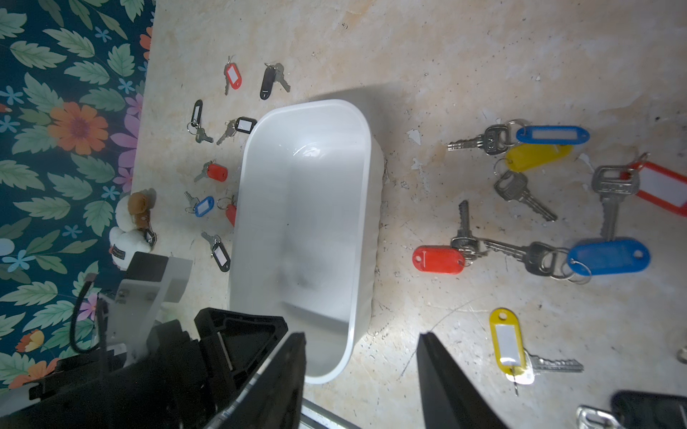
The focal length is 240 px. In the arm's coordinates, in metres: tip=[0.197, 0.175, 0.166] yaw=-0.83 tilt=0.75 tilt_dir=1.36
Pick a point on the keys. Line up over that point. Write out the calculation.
Keys: at (524, 195)
Going straight down, the gripper lands at: (429, 286)
Offset right in the image ≈ 0.081 m
Offset up in the image ≈ 0.078 m
Image right, in the arm's axes = (cos(yaw), sin(yaw)) = (cos(-0.83), sin(-0.83)) = (0.675, -0.738)
Image up, in the arm's axes = (-sin(yaw), cos(yaw)) = (0.738, 0.675)
Move = offset right × image right + offset up × image up = 0.081 × (0.675, -0.738) + 0.078 × (0.738, 0.675) = (0.112, -0.007) m
New position = tip + move = (0.197, 0.175) + (0.112, -0.007) = (0.309, 0.168) m
Length of the move = √(0.112² + (-0.007)²) = 0.112 m
Lined up already (within 0.02 m)? 0.112 ≥ 0.02, so no
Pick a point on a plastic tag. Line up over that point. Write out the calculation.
Plastic tag: at (439, 260)
Going straight down, the gripper lands at: (429, 286)
Offset right in the image ≈ 0.010 m
Offset up in the image ≈ 0.025 m
Image right, in the arm's axes = (cos(yaw), sin(yaw)) = (cos(-0.83), sin(-0.83)) = (0.675, -0.738)
Image up, in the arm's axes = (-sin(yaw), cos(yaw)) = (0.738, 0.675)
Move = offset right × image right + offset up × image up = 0.010 × (0.675, -0.738) + 0.025 × (0.738, 0.675) = (0.025, 0.009) m
New position = tip + move = (0.197, 0.175) + (0.025, 0.009) = (0.222, 0.184) m
Length of the move = √(0.025² + 0.009²) = 0.027 m
Lined up already (within 0.02 m)? 0.027 ≥ 0.02, so no
